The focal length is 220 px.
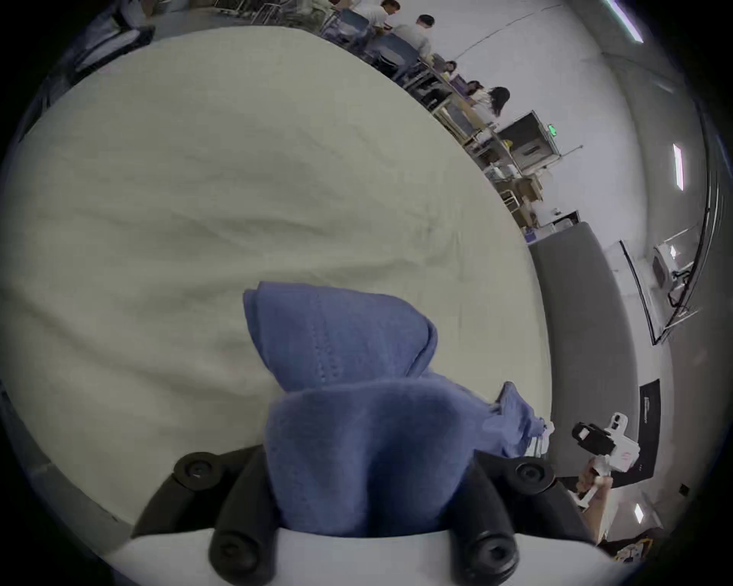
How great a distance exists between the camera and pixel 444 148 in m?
0.692

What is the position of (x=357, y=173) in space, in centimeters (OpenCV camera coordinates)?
(-1.3, -18.6, 30.3)

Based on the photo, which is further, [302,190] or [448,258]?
[448,258]

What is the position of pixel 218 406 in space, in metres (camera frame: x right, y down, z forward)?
(-0.113, 0.086, 0.126)

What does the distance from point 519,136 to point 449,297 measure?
7.032 m

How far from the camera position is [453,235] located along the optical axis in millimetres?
444

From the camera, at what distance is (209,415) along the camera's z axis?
118 millimetres

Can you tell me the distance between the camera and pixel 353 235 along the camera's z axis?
0.260m

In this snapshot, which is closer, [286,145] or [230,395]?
[230,395]

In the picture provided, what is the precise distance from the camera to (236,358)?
5.79 inches

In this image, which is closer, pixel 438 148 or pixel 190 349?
pixel 190 349

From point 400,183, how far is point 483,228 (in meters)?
0.402

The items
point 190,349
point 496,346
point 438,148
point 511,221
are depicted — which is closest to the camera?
point 190,349

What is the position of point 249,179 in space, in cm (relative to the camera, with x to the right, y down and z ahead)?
(-12.6, -12.5, 19.2)

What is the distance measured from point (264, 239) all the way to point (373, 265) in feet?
0.434

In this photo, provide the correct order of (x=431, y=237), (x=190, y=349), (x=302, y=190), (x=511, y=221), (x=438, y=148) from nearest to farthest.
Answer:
(x=190, y=349) < (x=302, y=190) < (x=431, y=237) < (x=438, y=148) < (x=511, y=221)

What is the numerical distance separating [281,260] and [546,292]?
1.431m

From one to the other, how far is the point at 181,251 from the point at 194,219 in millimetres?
34

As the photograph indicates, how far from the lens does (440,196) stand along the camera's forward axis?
0.473 meters

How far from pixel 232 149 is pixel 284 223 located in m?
0.122

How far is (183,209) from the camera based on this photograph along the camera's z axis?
14.2 cm

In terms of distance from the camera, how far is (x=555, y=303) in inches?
36.92

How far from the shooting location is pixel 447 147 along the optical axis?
73.8 cm
